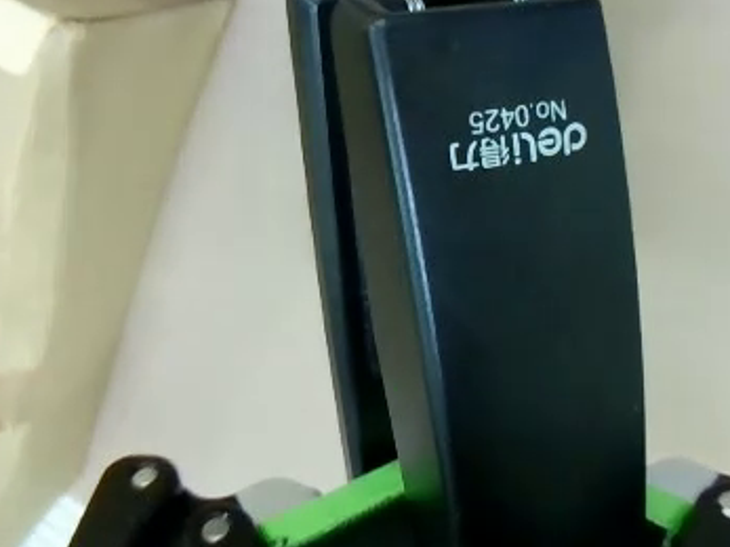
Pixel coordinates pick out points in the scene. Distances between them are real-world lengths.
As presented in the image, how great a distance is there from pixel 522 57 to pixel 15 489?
238 mm

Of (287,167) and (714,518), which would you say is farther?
(287,167)

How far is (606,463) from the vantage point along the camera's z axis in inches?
3.93

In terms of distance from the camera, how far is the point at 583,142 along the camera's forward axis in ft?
0.294

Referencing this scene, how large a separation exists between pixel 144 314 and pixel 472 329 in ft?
0.704

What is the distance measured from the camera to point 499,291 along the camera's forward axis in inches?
3.59

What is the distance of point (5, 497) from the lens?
241 millimetres

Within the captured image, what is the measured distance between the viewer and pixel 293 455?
293 millimetres

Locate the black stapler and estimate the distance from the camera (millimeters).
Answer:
(487,306), 91 millimeters

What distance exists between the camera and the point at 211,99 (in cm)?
23.8

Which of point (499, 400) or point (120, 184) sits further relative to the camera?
point (120, 184)

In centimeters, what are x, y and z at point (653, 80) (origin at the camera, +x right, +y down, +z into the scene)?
(8.0, -5.3, 19.9)

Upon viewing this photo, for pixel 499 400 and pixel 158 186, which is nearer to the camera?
pixel 499 400

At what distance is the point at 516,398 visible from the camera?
0.095 meters

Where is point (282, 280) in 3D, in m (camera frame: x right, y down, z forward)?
(-0.028, 0.003, 0.260)

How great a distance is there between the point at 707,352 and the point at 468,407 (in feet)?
0.547

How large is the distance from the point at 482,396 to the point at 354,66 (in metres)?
0.043

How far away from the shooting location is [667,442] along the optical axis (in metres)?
0.247
